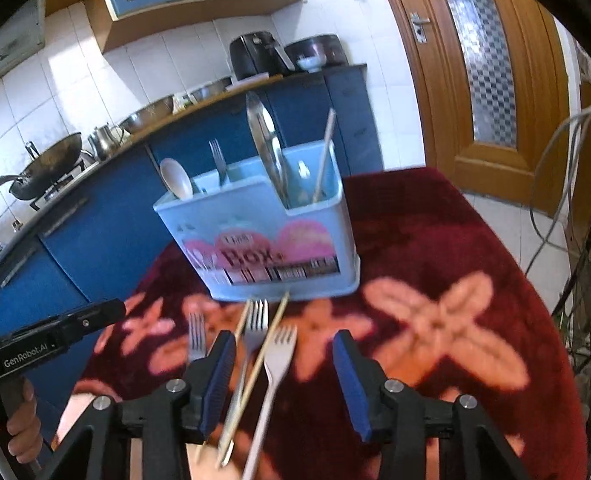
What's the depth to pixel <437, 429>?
about 6 centimetres
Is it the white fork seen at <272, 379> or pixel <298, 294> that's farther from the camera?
pixel <298, 294>
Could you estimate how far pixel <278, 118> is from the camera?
about 91 centimetres
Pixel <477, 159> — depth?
about 114 centimetres
